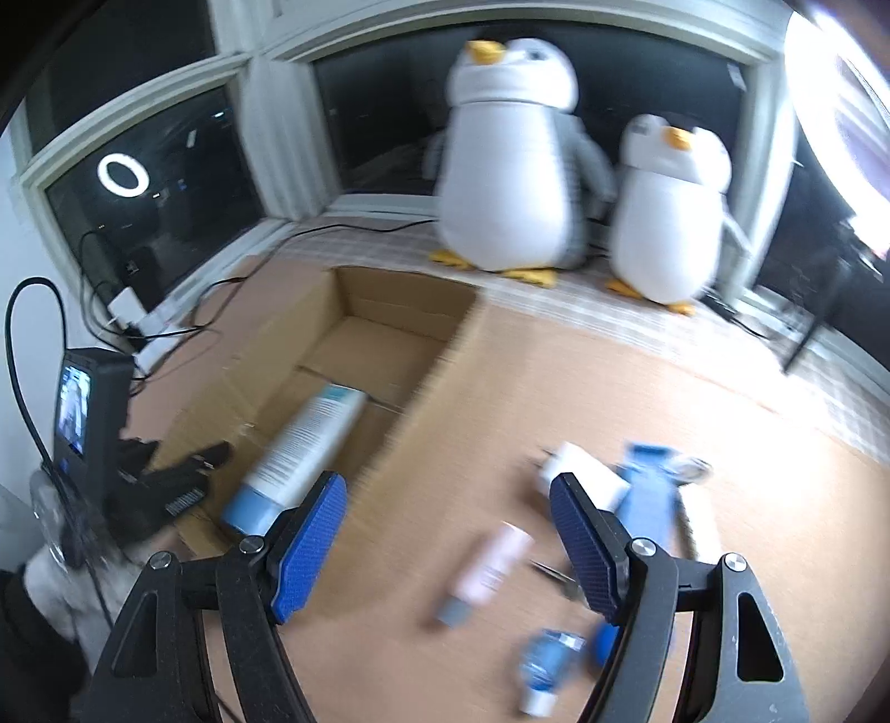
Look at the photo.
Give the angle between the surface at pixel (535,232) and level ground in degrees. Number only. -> 83
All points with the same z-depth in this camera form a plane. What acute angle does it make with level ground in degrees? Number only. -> 43
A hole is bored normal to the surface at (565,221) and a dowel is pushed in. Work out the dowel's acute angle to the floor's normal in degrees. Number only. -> 77
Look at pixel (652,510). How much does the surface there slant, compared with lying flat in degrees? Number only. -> 16
